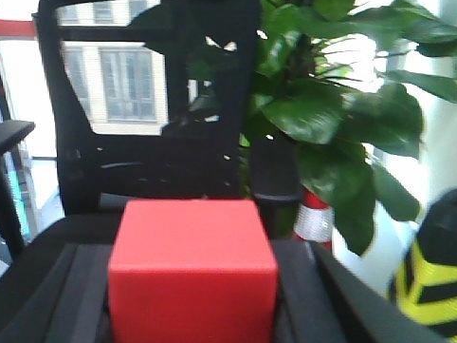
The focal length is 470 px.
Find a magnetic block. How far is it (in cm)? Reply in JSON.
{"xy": [192, 295], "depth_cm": 8.4}
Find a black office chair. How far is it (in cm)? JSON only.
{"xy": [143, 95], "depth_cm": 106.7}
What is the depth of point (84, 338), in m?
0.075
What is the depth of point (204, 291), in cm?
8.4
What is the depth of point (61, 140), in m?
1.114
